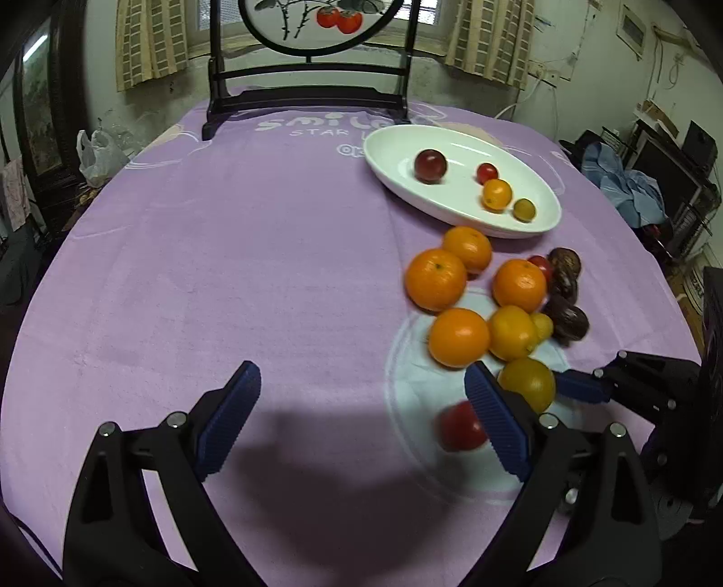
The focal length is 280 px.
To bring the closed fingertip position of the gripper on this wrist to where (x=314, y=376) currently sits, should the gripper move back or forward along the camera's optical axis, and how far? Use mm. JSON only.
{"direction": "forward", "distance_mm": 28}

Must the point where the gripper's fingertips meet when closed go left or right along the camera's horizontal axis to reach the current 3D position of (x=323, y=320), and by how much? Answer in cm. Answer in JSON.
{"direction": "left", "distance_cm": 2.5}

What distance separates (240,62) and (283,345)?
3.744ft

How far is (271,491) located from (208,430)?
0.267 feet

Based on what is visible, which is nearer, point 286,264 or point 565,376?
point 565,376

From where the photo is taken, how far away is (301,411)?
0.472ft

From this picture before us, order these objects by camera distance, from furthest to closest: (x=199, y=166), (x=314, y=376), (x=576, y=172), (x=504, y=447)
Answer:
(x=576, y=172) → (x=199, y=166) → (x=314, y=376) → (x=504, y=447)

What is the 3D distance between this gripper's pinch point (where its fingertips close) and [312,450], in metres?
0.06

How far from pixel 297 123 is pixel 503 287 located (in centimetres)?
39.1

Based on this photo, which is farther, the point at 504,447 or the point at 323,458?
the point at 323,458

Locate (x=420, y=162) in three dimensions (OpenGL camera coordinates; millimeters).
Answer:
(66, 138, -280)

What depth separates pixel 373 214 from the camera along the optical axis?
25.4cm

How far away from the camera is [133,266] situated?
18.6 centimetres

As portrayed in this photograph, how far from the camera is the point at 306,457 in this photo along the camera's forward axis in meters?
0.13

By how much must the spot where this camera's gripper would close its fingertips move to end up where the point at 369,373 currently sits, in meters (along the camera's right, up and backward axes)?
(0.006, -0.018, -0.033)

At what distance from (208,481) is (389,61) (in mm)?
1207

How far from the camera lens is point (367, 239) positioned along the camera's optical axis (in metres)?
0.23

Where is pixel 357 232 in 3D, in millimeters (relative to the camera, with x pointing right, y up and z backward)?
(-3, 47, -237)

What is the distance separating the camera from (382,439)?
0.14m

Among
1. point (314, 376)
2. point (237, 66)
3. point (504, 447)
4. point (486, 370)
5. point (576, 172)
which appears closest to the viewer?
point (504, 447)

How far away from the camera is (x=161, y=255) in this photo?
19.8 cm

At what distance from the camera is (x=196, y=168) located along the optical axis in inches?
11.27

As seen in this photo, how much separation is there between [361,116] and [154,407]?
0.51 metres

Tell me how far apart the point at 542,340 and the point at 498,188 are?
170 mm

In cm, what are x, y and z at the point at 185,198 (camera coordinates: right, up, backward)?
(-19.0, 9.6, -24.7)

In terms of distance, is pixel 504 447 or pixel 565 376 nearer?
pixel 504 447

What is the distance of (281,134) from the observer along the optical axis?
0.35 m
